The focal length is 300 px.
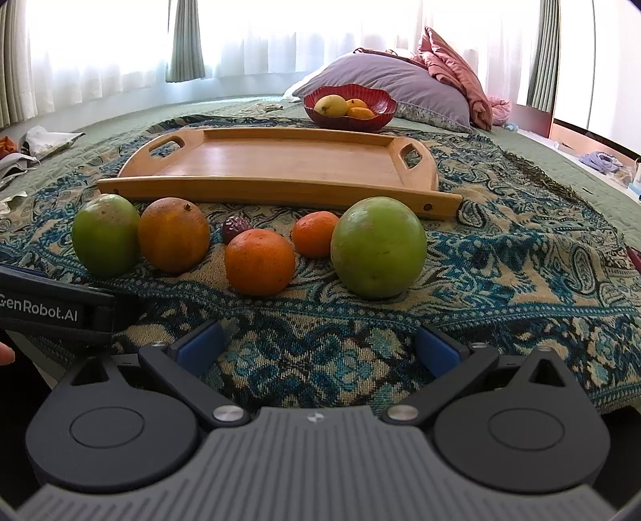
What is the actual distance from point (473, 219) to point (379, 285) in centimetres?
15.8

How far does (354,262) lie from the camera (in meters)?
0.156

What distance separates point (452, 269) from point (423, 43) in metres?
1.287

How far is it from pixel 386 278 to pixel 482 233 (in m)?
0.138

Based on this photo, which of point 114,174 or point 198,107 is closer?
point 114,174

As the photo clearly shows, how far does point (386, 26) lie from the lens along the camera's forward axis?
4.210 ft

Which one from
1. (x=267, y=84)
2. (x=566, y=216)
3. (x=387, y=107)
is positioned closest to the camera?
(x=566, y=216)

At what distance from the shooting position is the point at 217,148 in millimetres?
411

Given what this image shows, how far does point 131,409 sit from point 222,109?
112.5 cm

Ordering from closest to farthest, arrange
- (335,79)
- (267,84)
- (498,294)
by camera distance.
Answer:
(498,294) < (335,79) < (267,84)

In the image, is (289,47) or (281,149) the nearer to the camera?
(281,149)

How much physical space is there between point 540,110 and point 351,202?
1.825 metres

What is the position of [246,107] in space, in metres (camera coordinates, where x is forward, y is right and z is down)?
(1.012, -0.269, -0.561)

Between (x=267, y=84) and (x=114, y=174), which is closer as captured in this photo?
(x=114, y=174)

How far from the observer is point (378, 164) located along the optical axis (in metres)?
0.364

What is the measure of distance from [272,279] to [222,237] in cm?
7.1

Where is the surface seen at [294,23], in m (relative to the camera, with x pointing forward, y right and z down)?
(1.358, -0.136, -1.364)

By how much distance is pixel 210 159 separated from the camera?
36.8 cm

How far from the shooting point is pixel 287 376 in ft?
0.405

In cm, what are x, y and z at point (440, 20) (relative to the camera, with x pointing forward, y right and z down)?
(119.5, 69.8, -134.0)

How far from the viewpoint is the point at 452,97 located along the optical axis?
849 mm

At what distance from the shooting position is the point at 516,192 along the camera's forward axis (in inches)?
12.67

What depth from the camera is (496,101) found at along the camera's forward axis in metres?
1.145
